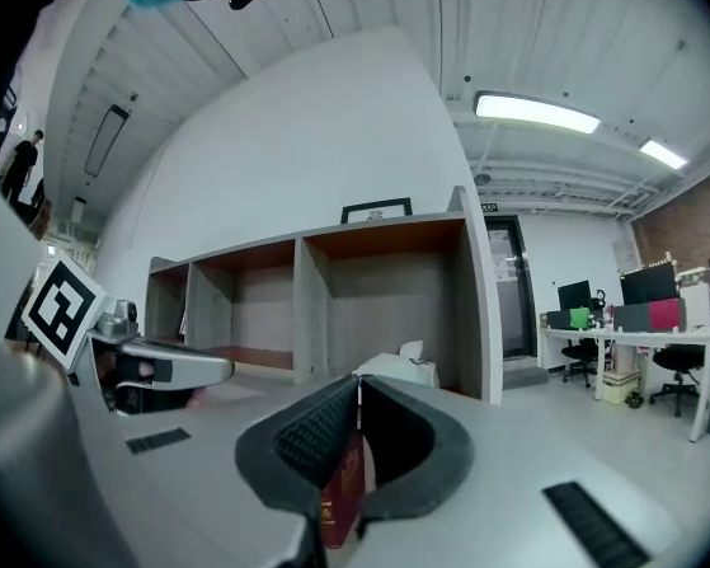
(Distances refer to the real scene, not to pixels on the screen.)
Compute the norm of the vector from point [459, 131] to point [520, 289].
approx. 94.2 inches
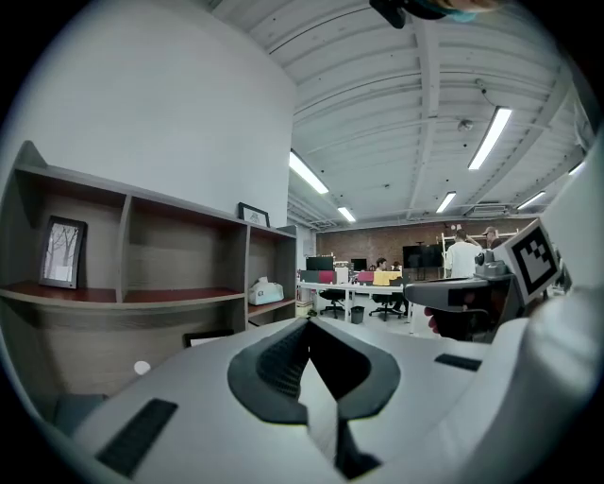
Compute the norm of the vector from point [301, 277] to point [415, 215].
approx. 170.9 inches
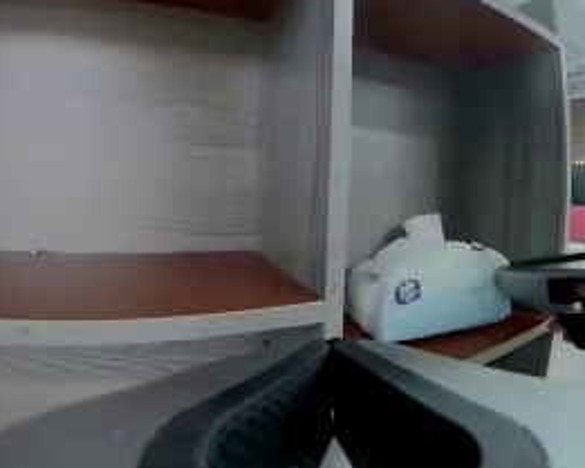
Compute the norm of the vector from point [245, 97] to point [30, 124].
approx. 6.7 inches
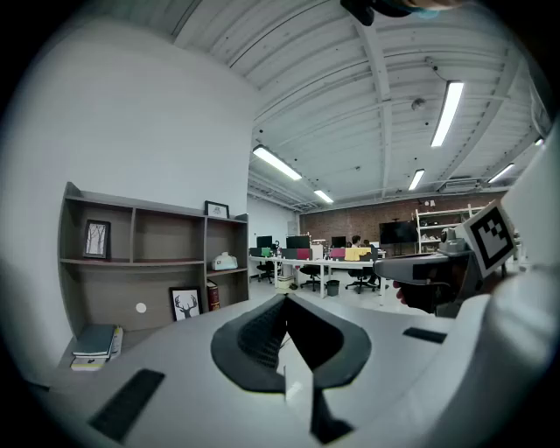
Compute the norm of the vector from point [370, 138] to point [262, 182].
approx. 105.1 inches
